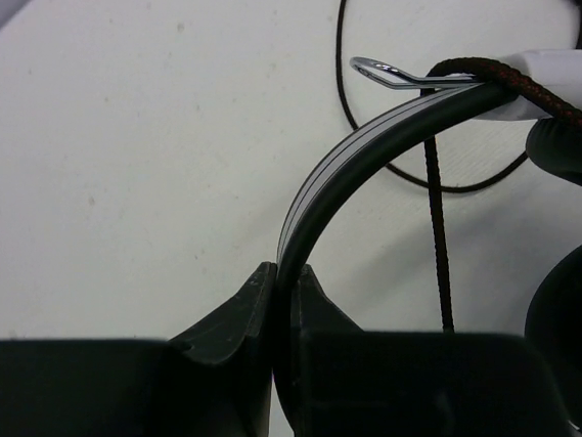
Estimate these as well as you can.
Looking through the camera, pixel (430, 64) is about 30.0 centimeters away.
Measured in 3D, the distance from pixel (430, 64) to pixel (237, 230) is 19.7 centimeters.
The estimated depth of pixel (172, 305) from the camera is 33.7 centimeters.
